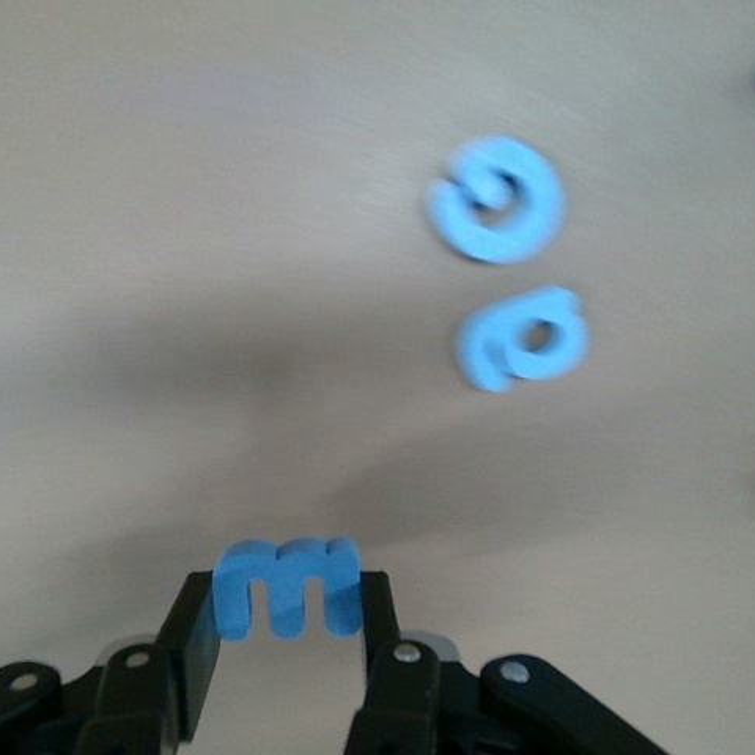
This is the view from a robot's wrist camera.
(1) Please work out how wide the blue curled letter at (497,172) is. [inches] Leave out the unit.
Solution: 1.3
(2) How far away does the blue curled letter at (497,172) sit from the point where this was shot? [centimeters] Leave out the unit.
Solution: 16.1
